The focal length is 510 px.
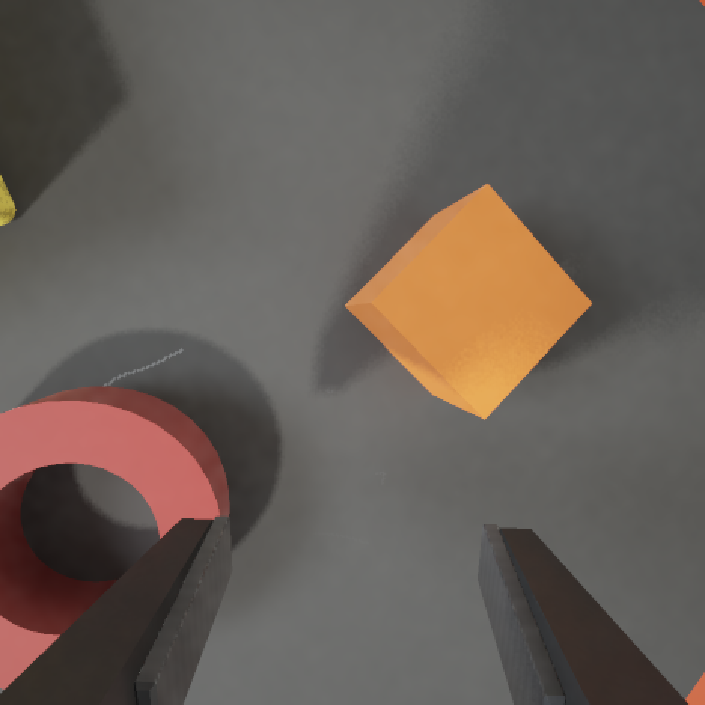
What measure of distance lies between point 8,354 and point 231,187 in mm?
59

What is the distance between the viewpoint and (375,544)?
0.12 m

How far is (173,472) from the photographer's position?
97mm

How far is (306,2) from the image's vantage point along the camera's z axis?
0.11 meters

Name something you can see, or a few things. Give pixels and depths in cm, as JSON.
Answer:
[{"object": "block", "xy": [470, 303], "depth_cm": 9.2}]

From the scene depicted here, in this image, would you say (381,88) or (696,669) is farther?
(696,669)

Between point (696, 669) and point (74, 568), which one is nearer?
point (74, 568)

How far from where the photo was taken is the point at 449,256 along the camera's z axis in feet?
0.30

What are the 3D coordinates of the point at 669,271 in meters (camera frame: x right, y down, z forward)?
(0.083, -0.021, 0.133)

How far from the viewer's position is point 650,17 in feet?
0.41

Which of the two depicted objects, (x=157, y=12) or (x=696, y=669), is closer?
(x=157, y=12)

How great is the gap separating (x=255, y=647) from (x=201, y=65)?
0.433 feet

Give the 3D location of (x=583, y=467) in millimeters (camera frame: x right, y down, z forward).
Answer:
(60, 30, 132)

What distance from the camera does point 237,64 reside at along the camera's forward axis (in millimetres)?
111

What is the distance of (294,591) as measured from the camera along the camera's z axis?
0.12 meters

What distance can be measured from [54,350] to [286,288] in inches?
2.00

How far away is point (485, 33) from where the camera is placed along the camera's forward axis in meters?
0.12

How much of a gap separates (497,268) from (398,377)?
0.04m
